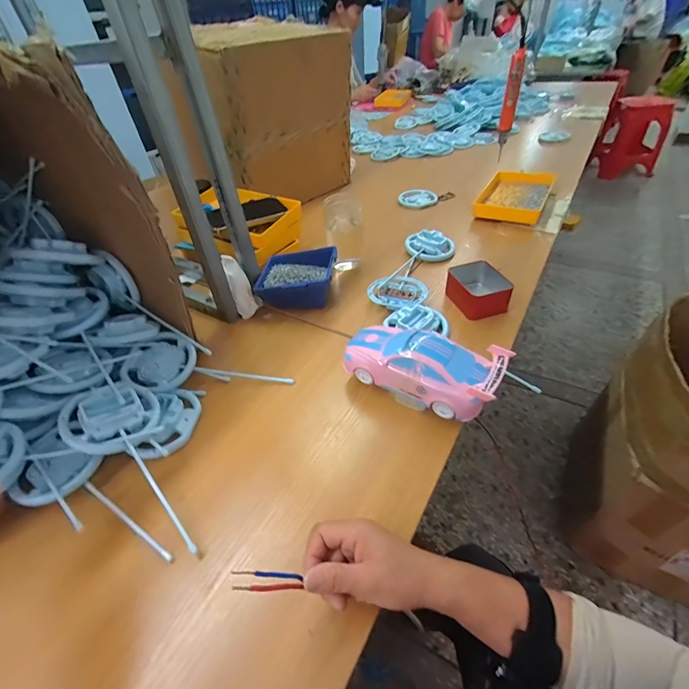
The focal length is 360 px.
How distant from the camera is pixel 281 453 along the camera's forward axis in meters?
0.465

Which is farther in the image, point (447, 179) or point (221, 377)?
point (447, 179)

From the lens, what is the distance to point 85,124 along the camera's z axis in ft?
1.217

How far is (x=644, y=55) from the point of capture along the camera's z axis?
1387 mm

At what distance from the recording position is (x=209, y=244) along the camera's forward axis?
55.5 cm

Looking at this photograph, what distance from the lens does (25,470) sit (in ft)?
1.410

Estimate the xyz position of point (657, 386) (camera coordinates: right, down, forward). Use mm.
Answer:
(579, 78, 667)

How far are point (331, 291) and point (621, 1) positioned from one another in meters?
1.817

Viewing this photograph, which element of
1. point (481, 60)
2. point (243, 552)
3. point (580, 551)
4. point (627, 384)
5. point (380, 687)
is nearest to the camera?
point (243, 552)

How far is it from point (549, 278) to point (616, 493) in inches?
40.66

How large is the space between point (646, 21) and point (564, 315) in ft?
3.576

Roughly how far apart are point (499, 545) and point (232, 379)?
93.8 cm

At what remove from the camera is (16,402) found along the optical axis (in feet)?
1.446

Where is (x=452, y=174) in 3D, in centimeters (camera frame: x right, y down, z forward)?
(33.2, -52.2, 110.5)

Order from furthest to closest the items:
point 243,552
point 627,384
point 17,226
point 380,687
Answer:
point 380,687 > point 627,384 > point 17,226 > point 243,552

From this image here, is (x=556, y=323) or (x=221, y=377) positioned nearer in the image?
(x=221, y=377)

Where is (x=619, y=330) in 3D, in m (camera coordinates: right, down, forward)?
(1.090, -0.056, 1.430)

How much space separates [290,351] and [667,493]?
787 mm

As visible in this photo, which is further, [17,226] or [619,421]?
[619,421]

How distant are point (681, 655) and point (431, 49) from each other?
265.0cm

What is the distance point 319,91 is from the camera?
821 millimetres

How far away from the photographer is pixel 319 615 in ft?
1.095

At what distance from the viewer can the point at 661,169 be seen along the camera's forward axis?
1.293m
